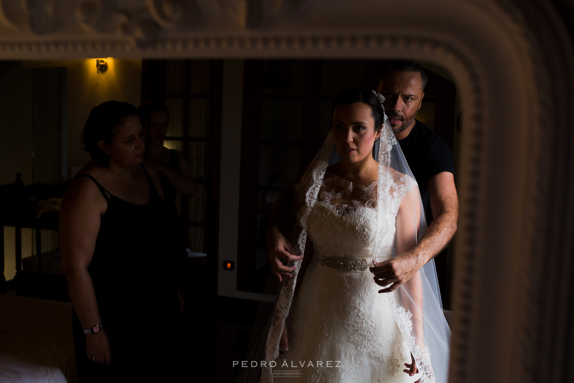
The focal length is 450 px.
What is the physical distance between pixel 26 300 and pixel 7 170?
2740 millimetres

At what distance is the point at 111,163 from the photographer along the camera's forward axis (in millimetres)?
1847

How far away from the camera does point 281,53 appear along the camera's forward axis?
1.91 ft

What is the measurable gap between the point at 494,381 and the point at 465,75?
371 millimetres

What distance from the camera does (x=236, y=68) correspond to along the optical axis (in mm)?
4098

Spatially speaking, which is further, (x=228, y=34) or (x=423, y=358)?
(x=423, y=358)

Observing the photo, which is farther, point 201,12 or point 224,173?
point 224,173

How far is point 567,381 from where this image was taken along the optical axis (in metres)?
0.53

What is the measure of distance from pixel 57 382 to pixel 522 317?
6.37 ft

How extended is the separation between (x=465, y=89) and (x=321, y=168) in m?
1.28

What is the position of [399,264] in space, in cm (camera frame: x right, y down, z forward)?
(34, 22, 138)

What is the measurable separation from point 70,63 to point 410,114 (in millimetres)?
4026

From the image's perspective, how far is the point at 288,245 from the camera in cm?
170

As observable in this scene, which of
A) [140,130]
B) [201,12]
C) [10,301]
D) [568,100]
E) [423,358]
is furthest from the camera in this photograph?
[10,301]

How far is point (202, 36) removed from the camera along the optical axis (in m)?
0.59

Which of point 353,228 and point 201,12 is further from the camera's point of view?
point 353,228

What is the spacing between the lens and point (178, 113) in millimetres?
4426

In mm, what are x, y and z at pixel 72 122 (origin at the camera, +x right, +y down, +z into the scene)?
(-2251, -727, 4781)

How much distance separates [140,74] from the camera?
14.6 ft

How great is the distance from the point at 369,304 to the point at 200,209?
3.10 m

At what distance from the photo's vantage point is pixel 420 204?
171 cm

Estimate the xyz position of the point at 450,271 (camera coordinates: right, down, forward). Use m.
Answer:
(1.58, 0.77, 4.39)

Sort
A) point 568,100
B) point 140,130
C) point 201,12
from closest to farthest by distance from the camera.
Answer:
point 568,100, point 201,12, point 140,130
